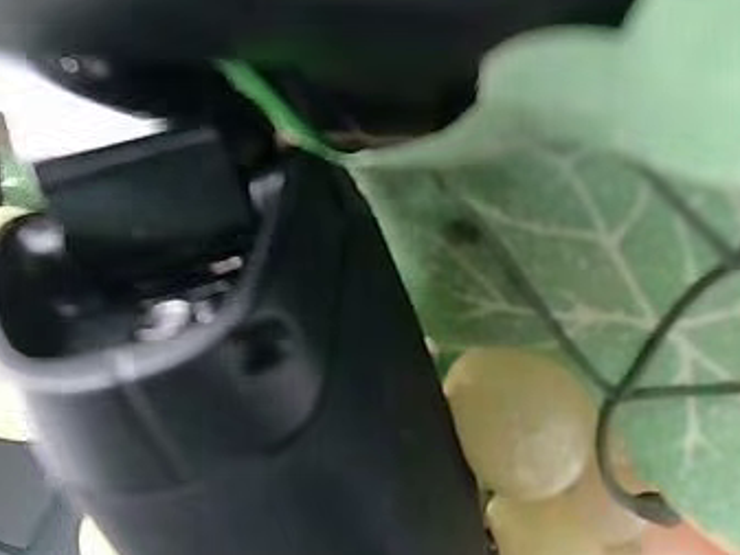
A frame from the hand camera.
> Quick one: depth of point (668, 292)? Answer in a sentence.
The distance from the camera to point (668, 292) is 7.3 cm.
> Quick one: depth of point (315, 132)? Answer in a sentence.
The distance from the camera to point (315, 132) is 6.4 cm.
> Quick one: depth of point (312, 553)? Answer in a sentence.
The distance from the camera to point (312, 553) is 5.8 cm.
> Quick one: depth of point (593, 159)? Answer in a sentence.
The distance from the camera to point (593, 159) is 6.6 cm.
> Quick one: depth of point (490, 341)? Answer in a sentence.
The distance from the camera to point (490, 341) is 8.8 cm.
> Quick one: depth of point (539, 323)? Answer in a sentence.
The distance from the camera to point (539, 323) is 8.2 cm.
